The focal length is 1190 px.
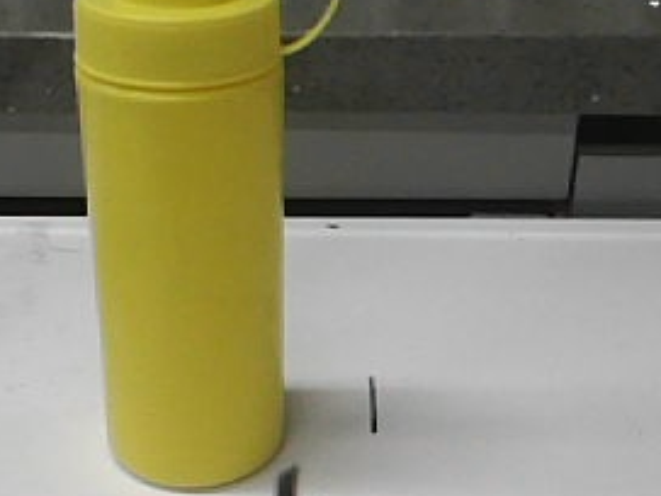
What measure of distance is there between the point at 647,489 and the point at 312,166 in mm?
251

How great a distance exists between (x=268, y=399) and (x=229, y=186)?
0.291 ft

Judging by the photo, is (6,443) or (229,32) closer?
(229,32)

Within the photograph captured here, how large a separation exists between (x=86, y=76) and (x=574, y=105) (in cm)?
30.2

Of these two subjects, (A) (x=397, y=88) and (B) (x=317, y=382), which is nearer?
(B) (x=317, y=382)

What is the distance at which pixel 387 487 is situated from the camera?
0.42 m

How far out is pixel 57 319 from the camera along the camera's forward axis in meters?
0.51

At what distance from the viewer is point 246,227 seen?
371 mm

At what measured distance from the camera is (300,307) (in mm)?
527

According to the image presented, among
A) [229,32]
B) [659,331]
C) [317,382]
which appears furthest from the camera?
[659,331]

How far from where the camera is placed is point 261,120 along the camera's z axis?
0.36 metres

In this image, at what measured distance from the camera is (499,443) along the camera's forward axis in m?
0.44

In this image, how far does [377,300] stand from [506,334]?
2.34 inches

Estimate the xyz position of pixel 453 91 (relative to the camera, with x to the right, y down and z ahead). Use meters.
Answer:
(0.058, -0.075, 0.581)

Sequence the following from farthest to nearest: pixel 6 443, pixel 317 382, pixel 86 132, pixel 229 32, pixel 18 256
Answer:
1. pixel 18 256
2. pixel 317 382
3. pixel 6 443
4. pixel 86 132
5. pixel 229 32

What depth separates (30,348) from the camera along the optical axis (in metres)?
0.49

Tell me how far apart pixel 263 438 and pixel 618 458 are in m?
0.13

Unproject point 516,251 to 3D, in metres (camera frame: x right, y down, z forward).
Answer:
(0.088, 0.002, 0.578)

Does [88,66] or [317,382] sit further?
[317,382]

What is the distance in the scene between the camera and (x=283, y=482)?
39.4 cm

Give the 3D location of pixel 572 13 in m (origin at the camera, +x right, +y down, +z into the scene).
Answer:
(0.117, -0.114, 0.601)

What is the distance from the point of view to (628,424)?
1.493ft

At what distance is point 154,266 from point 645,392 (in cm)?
21.3
